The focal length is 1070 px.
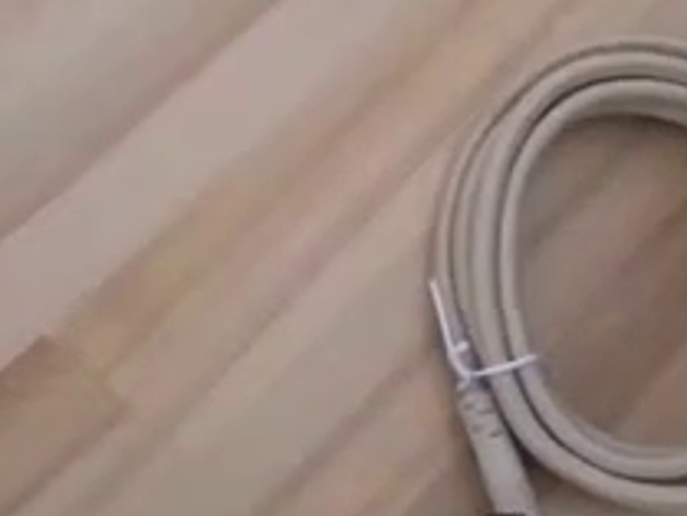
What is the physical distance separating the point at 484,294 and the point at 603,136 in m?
0.063

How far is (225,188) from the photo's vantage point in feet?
0.955

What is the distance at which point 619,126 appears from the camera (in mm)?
310

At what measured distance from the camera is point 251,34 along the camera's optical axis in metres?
0.305

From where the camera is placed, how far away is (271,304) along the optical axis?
0.283 m

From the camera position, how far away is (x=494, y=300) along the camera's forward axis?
285mm

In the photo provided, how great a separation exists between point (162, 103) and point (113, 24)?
0.024m

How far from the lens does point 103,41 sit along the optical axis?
0.300 m

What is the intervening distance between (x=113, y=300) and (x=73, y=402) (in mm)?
26

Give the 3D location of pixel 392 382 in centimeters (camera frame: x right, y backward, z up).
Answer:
(1.3, -27.9, -3.2)

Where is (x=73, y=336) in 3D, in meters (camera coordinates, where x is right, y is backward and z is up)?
(-0.061, -0.276, -0.020)

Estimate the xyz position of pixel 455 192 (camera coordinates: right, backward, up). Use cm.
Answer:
(3.1, -29.7, 1.8)

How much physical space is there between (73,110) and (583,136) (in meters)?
0.133

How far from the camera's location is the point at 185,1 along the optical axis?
306mm

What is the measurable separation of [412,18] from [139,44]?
71 mm

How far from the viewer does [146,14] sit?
30.4cm

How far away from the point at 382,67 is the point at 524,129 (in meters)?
0.042

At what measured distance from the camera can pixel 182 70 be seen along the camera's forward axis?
0.300 metres
